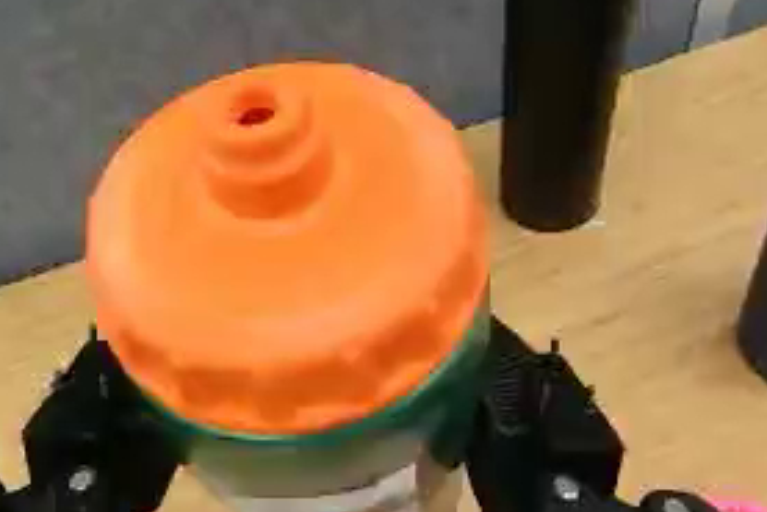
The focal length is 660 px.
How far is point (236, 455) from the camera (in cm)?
10.6
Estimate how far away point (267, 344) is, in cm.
9.0
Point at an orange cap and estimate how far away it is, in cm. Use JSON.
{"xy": [286, 231], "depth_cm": 9.6}
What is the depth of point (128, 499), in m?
0.129
